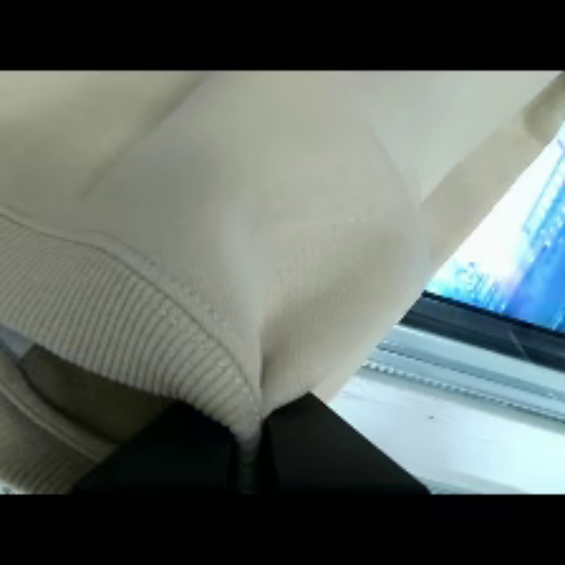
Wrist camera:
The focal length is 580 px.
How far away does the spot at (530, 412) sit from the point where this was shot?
43.0 cm.
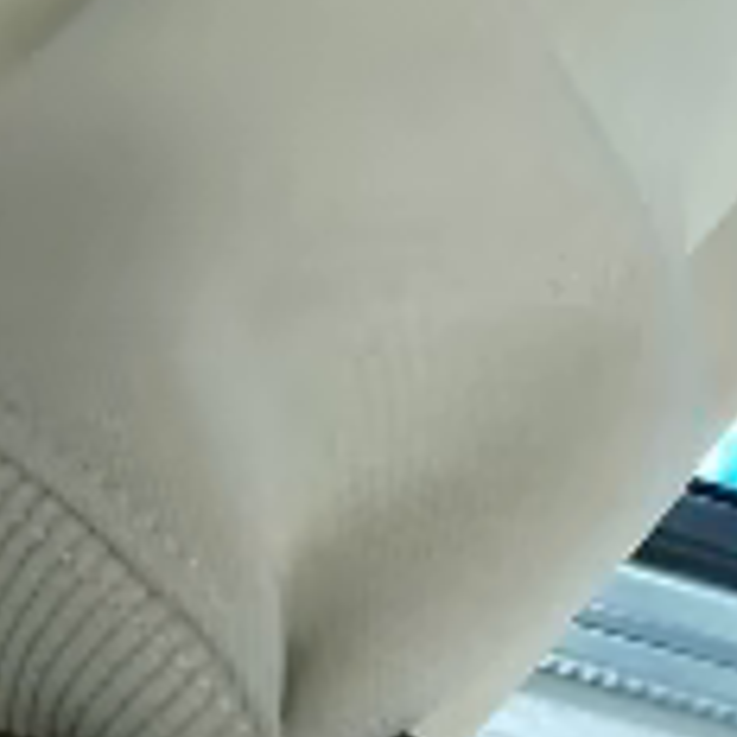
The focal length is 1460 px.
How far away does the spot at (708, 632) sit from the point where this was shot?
41.5 cm.
